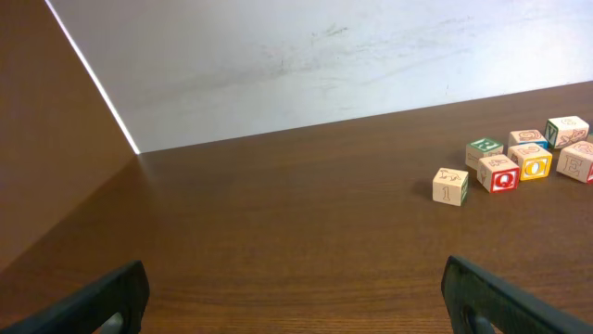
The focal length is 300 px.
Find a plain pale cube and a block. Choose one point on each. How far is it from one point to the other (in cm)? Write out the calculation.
Plain pale cube: at (575, 160), depth ≈ 32.1 cm
Block: at (449, 181), depth ≈ 33.4 cm
Gap across the image ≈ 13.2 cm
Depth gap = 33.4 − 32.1 = 1.3 cm
Total distance = √(gap across the image² + depth gap²) = √(13.2² + 1.3²) = 13.3 cm
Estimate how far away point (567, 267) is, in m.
0.25
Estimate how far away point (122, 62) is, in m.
0.63
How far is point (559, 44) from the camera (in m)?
0.50
